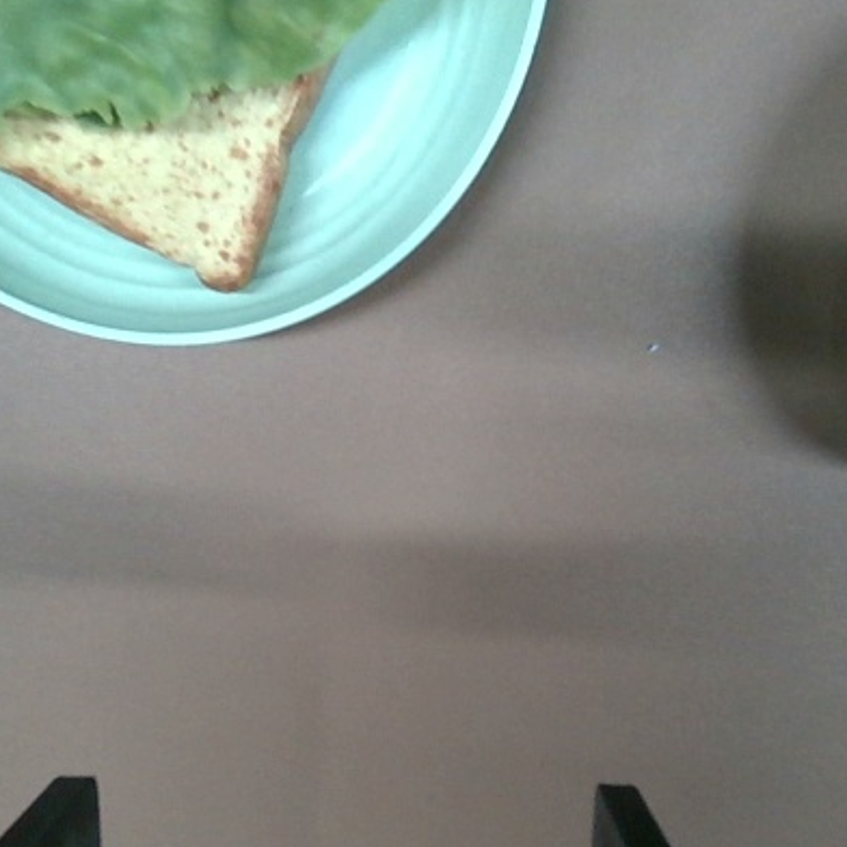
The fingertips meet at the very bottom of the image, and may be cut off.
Do we move right or left to line up with the blue plate @ [400, 137]? Reply in plain English.

With respect to the fingers, the blue plate @ [400, 137] is located on the right.

Is the blue plate @ [400, 137] higher or lower than the gripper's aim point in the wrist camera, and by what distance, in cm? Roughly is fine. Reply in plain English.

Relative to where the jaws point in the wrist view, the blue plate @ [400, 137] is 16 cm up.

how far do the fingers have to go forward to get to the blue plate @ [400, 137]
Measure in cm. Roughly is fine. Reply in plain English.

The remaining forward travel before the fingers are even with the blue plate @ [400, 137] is 7 cm.

